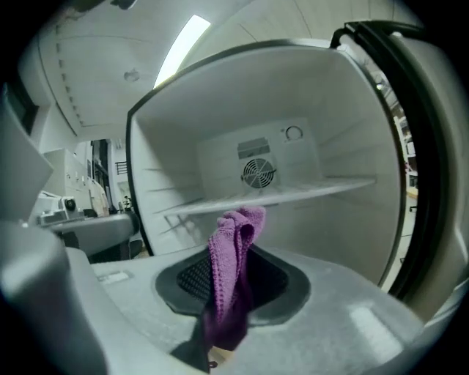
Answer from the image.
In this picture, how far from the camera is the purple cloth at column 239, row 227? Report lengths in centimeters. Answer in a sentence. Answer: The range from the camera to the purple cloth at column 239, row 227 is 8.9 cm.
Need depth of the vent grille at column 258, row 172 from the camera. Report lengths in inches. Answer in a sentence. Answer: From where the picture was taken, the vent grille at column 258, row 172 is about 11.5 in away.
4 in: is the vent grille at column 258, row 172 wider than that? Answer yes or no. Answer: no
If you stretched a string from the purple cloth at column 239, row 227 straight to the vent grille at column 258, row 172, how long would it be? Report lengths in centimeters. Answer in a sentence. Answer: Taking depth into account, the purple cloth at column 239, row 227 and the vent grille at column 258, row 172 are 22.5 cm apart.
